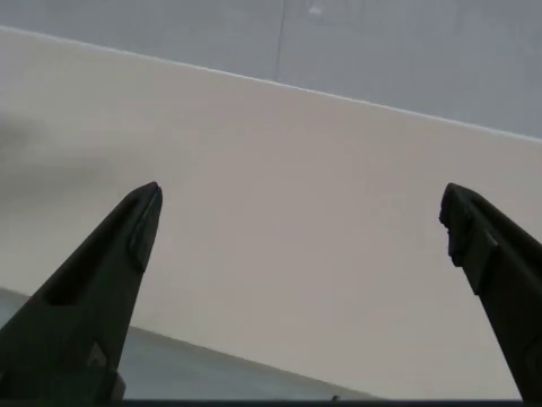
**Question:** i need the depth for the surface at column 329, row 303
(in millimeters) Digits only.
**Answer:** 342

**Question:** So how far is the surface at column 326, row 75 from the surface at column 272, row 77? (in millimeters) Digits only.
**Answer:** 111

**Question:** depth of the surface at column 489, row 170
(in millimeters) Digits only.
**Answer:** 549

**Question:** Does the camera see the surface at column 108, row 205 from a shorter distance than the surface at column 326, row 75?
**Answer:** yes

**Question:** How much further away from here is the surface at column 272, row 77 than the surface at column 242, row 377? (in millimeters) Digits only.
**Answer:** 463

